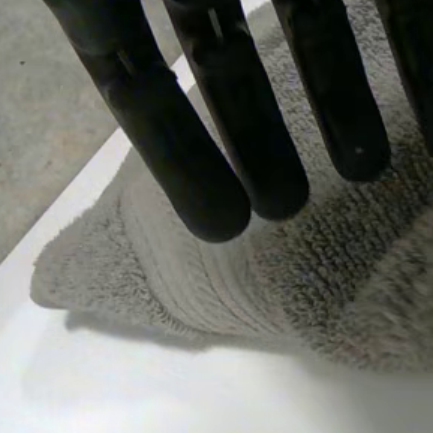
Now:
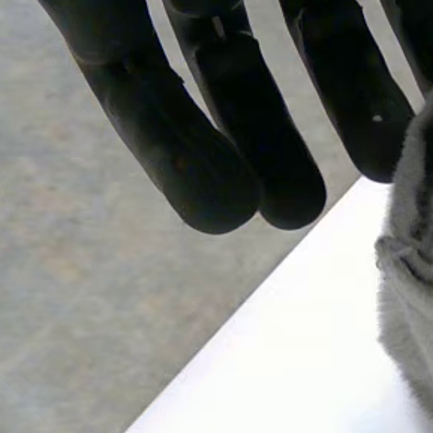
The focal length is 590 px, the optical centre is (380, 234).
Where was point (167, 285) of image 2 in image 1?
out of view
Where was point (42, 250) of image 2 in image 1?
out of view
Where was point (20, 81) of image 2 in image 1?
out of view
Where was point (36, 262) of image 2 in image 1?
out of view
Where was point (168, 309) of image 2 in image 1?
out of view
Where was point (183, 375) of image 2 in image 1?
out of view
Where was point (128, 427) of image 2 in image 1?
out of view
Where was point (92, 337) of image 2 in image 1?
out of view
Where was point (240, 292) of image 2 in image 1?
out of view
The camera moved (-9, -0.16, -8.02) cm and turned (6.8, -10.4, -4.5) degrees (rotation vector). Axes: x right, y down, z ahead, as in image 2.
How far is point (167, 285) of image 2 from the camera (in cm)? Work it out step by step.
Match in image 1: out of view, so can't triangulate
Estimated depth ≈ 57.2 cm
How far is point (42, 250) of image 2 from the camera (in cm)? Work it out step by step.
Match in image 1: out of view, so can't triangulate
Estimated depth ≈ 52.0 cm
